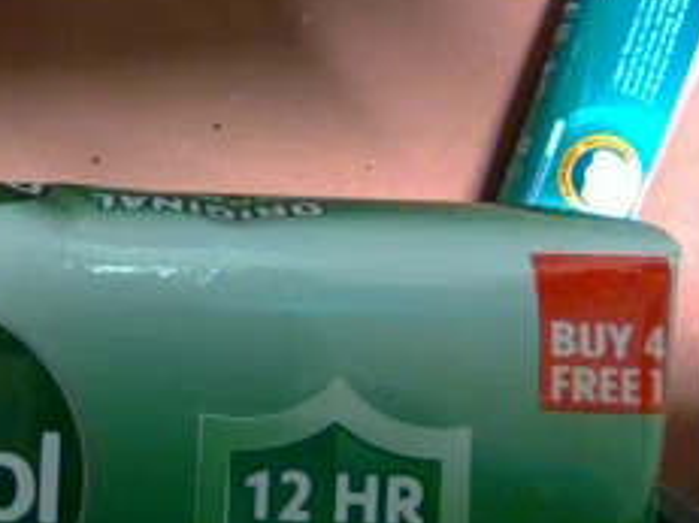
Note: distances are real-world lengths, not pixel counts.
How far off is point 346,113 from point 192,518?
12.2cm

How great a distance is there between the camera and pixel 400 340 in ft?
0.260

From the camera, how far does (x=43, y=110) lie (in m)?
0.169

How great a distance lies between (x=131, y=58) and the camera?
0.173 metres

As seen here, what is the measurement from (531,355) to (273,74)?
0.112 metres

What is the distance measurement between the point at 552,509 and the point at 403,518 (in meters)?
0.012

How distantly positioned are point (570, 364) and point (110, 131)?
0.113 m

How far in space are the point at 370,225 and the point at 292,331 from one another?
11 mm

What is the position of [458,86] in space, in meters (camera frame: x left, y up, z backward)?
(-0.019, 0.033, -0.193)

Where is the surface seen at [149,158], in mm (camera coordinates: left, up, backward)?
(37, 19, -177)

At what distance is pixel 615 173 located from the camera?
7.44 inches

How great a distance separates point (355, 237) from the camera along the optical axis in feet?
0.263

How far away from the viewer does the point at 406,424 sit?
79 millimetres

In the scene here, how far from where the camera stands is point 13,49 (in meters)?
0.166

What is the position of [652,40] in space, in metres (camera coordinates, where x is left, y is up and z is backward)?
(-0.052, 0.040, -0.190)

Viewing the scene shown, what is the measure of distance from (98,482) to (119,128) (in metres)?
0.111

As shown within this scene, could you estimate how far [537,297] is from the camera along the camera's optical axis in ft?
0.270

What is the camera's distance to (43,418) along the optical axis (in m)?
0.072
